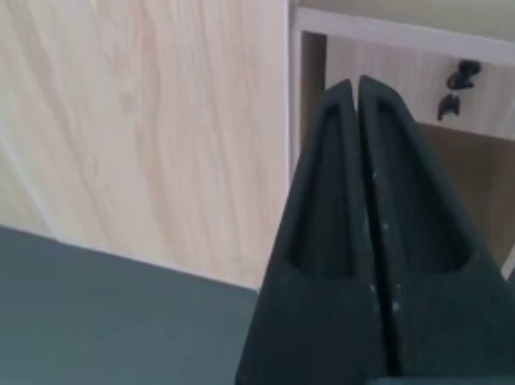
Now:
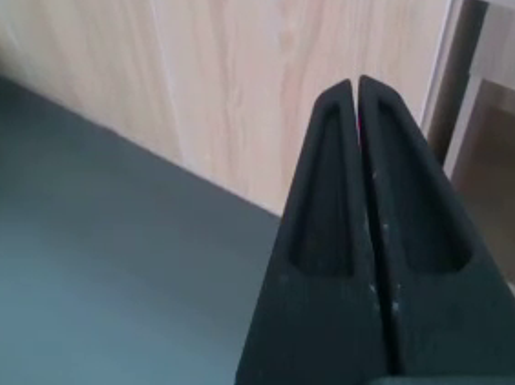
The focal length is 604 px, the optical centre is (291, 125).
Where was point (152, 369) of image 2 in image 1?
out of view
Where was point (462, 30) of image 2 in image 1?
[307, 66]
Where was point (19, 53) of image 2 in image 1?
out of view
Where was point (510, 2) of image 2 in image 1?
[348, 32]
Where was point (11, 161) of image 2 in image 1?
out of view
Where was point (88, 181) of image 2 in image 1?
out of view
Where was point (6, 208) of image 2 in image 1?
out of view
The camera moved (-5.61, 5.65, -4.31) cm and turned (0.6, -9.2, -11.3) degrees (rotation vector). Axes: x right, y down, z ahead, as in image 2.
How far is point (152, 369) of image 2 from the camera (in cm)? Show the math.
Match in image 1: out of view, so can't triangulate
Depth by eye ≈ 82.8 cm
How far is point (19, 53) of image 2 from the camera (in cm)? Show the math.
Match in image 1: out of view, so can't triangulate
Depth by eye ≈ 101.6 cm
